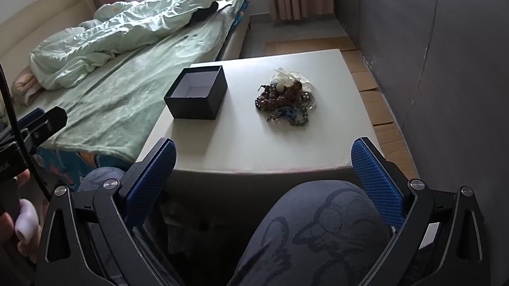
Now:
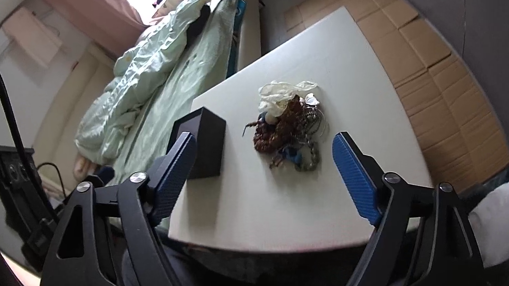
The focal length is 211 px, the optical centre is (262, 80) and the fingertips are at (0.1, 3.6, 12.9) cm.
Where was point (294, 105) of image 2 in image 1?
[299, 84]
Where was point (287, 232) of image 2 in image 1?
[280, 160]
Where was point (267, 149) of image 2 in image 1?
[273, 104]
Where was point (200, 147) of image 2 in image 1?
[213, 90]
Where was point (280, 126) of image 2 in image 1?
[288, 92]
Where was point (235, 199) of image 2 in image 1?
[231, 137]
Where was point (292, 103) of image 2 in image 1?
[298, 83]
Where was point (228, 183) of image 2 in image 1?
[224, 126]
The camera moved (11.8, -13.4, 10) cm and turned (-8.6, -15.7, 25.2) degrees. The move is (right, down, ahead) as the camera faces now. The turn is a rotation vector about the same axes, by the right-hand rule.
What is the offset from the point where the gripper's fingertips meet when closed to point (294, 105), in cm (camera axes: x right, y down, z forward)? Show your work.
In image 1: (299, 84)
Lens distortion: small
Without the rotation = (299, 84) rotated by (8.6, 15.7, -25.2) degrees = (353, 20)
Disparity in y = 20 - 105 = -85 px
Pixels from centre = 20 - 80 = -60 px
Depth = (focal length * move down - pixels from centre * move ahead) / disparity = (211 * (-13.4) - (-60) * 10) / (-85) = (-2827.4 - (-600)) / (-85) = -2227.4 / (-85) = 26.2 cm
Right of the camera ~ 4.1 cm
Down from the camera ~ 3.3 cm
Offset = (right, down, depth) - fingertips = (4.1, 3.3, 26.2) - (0.1, 3.6, 12.9) = (4.0, -0.3, 13.3) cm
Would the fingertips close on that exact spot? no
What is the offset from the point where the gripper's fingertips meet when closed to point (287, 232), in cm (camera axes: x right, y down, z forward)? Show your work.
In image 1: (280, 160)
Lens distortion: too large to triangulate
Depth ~ 19.0 cm
Right of the camera ~ 2.9 cm
Down from the camera ~ 17.2 cm
Offset = (right, down, depth) - fingertips = (2.9, 17.2, 19.0) - (0.1, 3.6, 12.9) = (2.8, 13.6, 6.1) cm
Would the fingertips close on that exact spot? no
